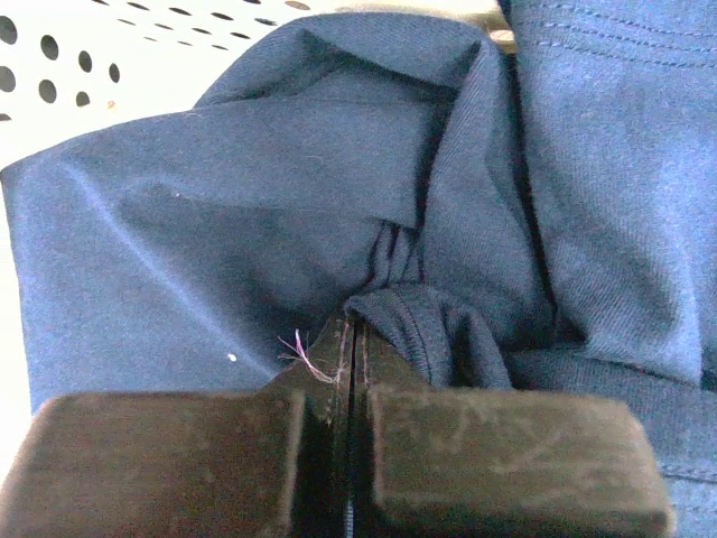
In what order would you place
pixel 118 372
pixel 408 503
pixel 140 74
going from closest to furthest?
pixel 408 503, pixel 118 372, pixel 140 74

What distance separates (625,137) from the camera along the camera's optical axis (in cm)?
9.3

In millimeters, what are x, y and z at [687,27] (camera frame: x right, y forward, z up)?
(70, 93, 52)

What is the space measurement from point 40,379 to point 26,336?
0.016 m

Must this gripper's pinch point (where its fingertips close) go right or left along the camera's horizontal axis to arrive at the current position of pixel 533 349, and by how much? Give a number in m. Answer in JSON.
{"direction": "right", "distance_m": 0.047}

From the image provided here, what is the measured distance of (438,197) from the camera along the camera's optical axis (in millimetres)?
108

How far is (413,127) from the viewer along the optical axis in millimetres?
111

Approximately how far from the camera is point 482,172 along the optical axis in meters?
0.105

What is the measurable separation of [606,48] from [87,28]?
0.572 feet

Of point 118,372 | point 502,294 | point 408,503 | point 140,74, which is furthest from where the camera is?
point 140,74

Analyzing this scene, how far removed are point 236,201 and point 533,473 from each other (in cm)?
10.2

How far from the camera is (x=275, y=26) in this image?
140mm

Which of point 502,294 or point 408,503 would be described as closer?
point 408,503

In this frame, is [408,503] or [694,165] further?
[694,165]

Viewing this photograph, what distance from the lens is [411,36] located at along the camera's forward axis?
0.325ft

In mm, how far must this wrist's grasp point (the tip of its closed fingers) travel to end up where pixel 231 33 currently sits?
109

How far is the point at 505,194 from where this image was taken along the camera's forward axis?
0.353 ft

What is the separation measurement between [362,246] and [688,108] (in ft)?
0.272

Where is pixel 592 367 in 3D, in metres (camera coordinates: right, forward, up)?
(0.052, 0.097, -0.021)

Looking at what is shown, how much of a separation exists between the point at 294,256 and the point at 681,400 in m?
0.099

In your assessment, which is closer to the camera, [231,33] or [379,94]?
[379,94]

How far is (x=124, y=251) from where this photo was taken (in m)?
0.131

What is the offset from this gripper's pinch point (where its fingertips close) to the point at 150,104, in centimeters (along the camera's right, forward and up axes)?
(-9.3, 5.0, 9.3)

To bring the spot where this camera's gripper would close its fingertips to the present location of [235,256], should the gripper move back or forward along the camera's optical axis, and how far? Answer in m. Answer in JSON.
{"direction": "back", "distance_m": 0.019}

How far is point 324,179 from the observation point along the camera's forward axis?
113 mm

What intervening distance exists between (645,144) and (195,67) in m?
0.175

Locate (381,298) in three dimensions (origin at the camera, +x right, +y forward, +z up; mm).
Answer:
(6, 116, -7)
